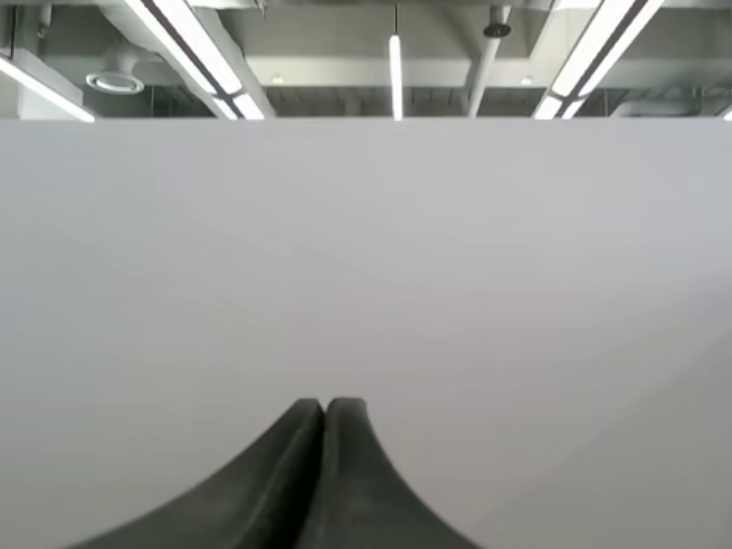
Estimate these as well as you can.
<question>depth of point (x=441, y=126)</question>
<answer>24.6 in</answer>
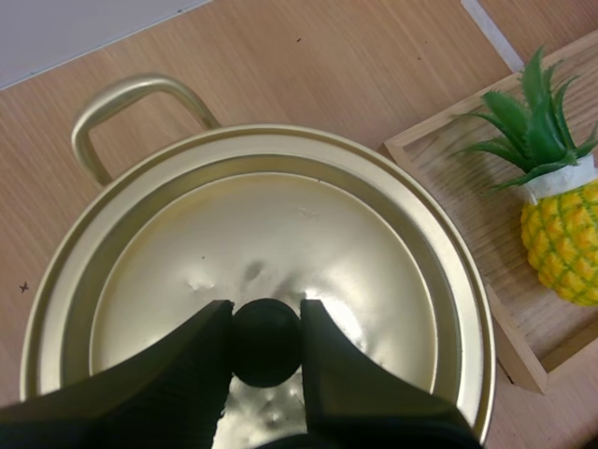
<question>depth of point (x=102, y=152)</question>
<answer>8.6 in</answer>
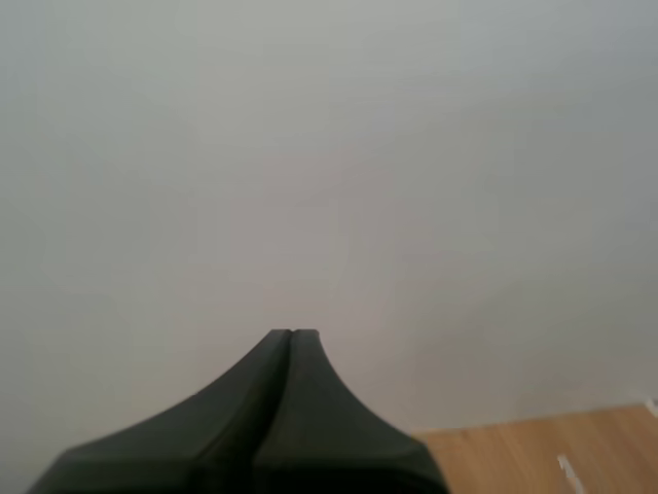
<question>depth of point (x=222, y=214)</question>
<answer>13.8 in</answer>
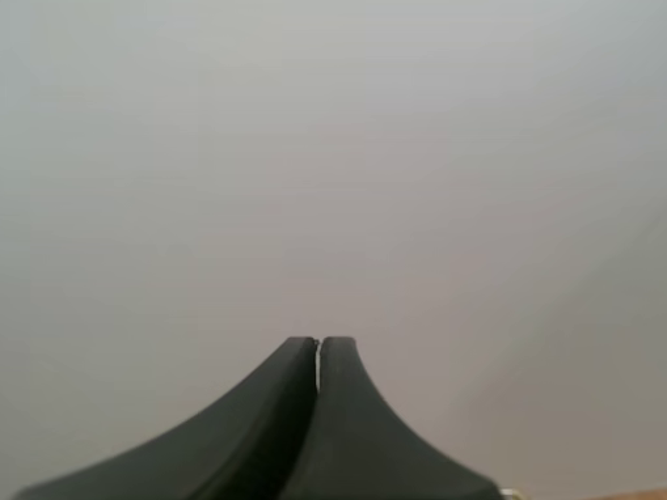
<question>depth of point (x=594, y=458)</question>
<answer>20.4 in</answer>
